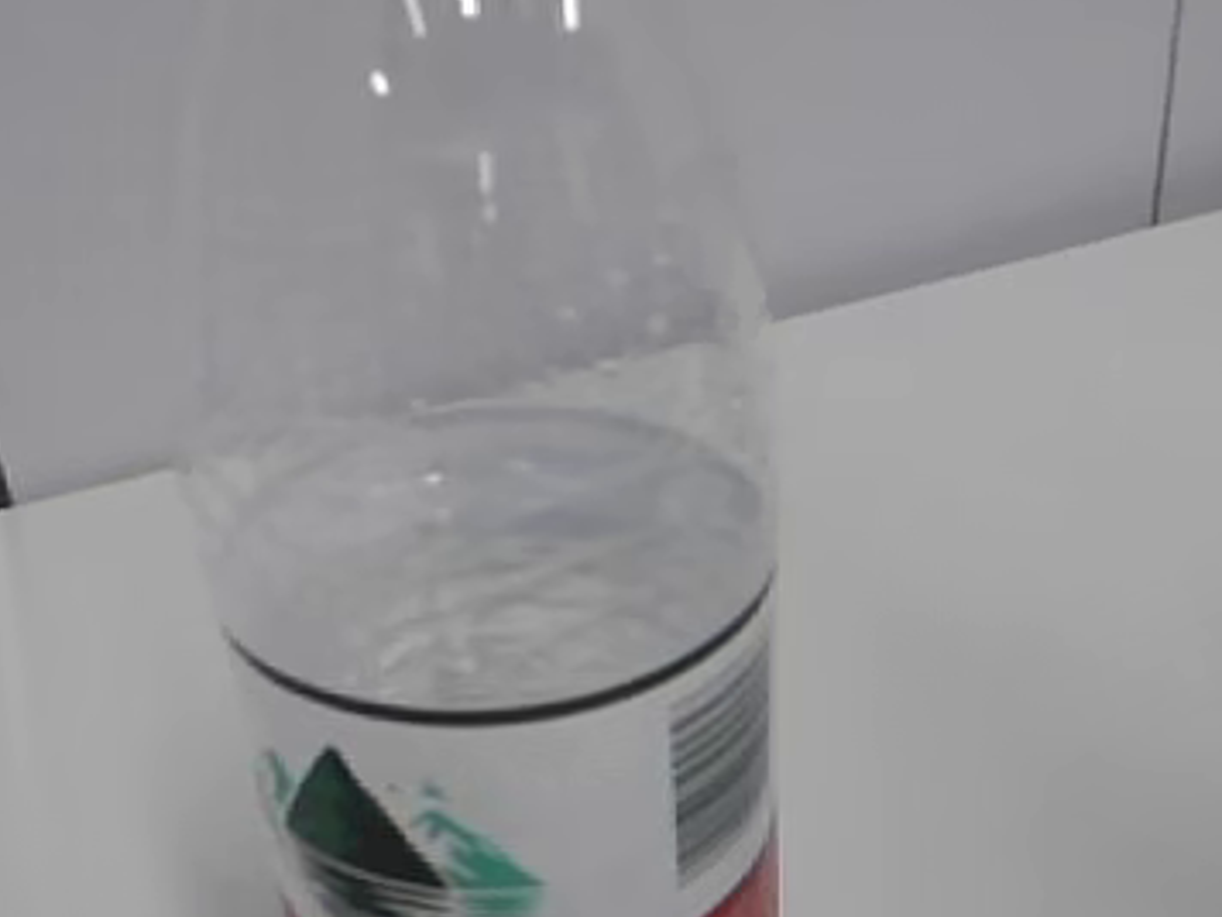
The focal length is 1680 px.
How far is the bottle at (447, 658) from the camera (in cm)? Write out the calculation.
Real size ≈ 5.3 cm
Opposite edges: (236, 660), (768, 656)
Apparent size = sqrt((768 - 236)^2 + (660 - 656)^2) = 532 px
Depth = focal length * real size / apparent size = 1680 * 5.3 / 532 = 16.7 cm
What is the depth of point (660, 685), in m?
0.161
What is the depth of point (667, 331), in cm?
52.3
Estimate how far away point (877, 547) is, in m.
0.403
